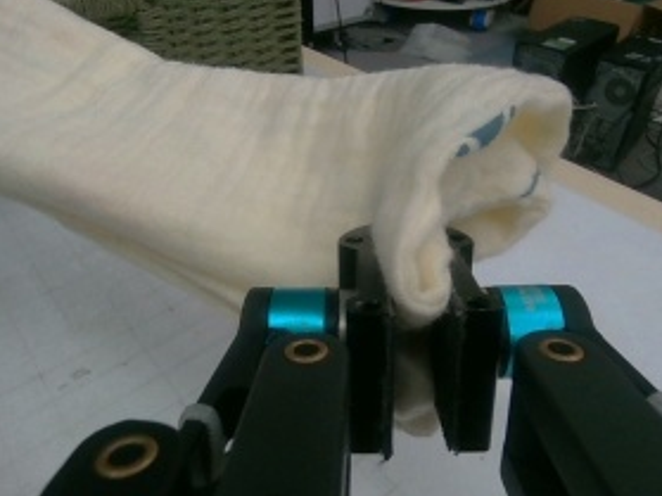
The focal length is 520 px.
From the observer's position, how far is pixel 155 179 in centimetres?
15.5

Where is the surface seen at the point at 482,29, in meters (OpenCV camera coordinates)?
(0.816, -1.173, 2.742)

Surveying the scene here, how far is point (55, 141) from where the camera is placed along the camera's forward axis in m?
0.166

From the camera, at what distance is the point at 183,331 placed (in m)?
0.282

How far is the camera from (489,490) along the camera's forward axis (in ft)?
0.698

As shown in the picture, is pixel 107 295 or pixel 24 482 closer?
pixel 24 482

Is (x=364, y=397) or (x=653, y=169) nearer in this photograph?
(x=364, y=397)

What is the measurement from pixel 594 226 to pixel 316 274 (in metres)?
0.284

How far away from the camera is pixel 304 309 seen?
0.084 m

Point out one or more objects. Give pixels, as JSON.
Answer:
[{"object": "cloth", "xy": [205, 167]}]

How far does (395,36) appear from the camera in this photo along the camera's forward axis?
2.641 m

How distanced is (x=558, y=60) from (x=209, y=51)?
1.333 m

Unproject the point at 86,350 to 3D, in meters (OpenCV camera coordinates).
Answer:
(-0.128, 0.053, 0.273)

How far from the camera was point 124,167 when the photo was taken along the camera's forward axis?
0.158m

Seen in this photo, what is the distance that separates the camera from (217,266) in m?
0.153

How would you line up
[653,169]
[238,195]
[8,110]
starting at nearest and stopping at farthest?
[238,195], [8,110], [653,169]

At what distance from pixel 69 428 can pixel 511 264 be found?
0.258m
